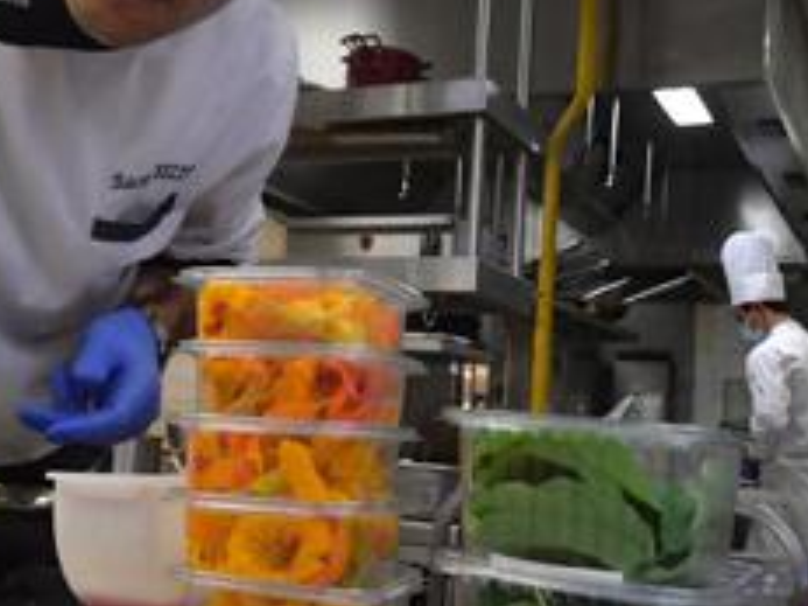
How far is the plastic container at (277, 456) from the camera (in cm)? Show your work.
Edge pixels: (181, 457), (397, 467)
Physical span: about 17.7 cm
Apparent span = sqrt((397 - 181)^2 + (467 - 457)^2) = 216 px
Focal length: about 1250 px
Depth = focal length * physical span / apparent span = 1250 * 17.7 / 216 = 102.4 cm
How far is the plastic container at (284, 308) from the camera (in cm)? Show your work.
Edge pixels: (185, 285), (415, 297)
Physical span: about 19.6 cm
Apparent span = sqrt((415 - 185)^2 + (297 - 285)^2) = 230 px
Depth = focal length * physical span / apparent span = 1250 * 19.6 / 230 = 106.5 cm
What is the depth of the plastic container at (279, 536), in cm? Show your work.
Edge pixels: (185, 537), (398, 551)
Physical span: about 17.2 cm
Apparent span = sqrt((398 - 185)^2 + (551 - 537)^2) = 213 px
Depth = focal length * physical span / apparent span = 1250 * 17.2 / 213 = 100.9 cm
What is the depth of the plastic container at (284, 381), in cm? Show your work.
Edge pixels: (193, 382), (402, 389)
Physical span: about 17.5 cm
Apparent span = sqrt((402 - 193)^2 + (389 - 382)^2) = 209 px
Depth = focal length * physical span / apparent span = 1250 * 17.5 / 209 = 104.7 cm
